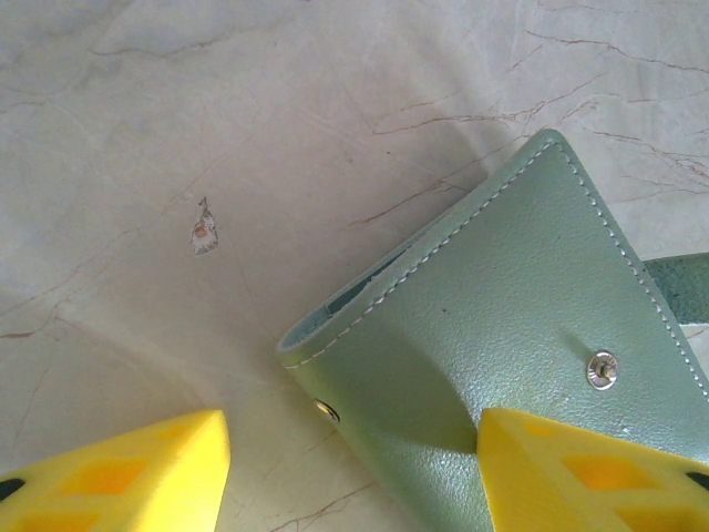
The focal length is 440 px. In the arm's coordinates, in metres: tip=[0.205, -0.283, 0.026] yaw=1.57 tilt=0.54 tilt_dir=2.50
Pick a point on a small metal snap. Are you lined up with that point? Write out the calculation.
Small metal snap: at (600, 369)
Spot straight below the gripper: (351, 432)
Error right in the picture ~ 0.056 m
Error up in the picture ~ 0.011 m
Picture right, in the arm's axes = (cos(yaw), sin(yaw)) = (cos(1.57), sin(1.57)) = (0.001, 1.000)
Picture up, in the arm's axes = (-sin(yaw), cos(yaw)) = (-1.000, 0.001)
Move = error right * picture right + error up * picture up = 0.056 * (0.001, 1.000) + 0.011 * (-1.000, 0.001) = (-0.011, 0.056) m
Target = tip + move = (0.205, -0.283) + (-0.011, 0.056) = (0.194, -0.227) m
Length of the move = sqrt((-0.011)**2 + 0.056**2) = 0.057 m
Lined up (within 0.02 m)? 0.057 >= 0.02, so no
